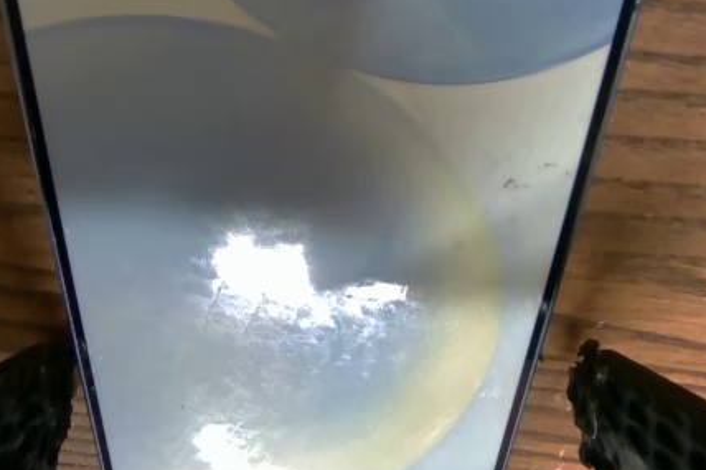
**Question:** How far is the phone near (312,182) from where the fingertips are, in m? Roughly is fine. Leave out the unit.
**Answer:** 0.04

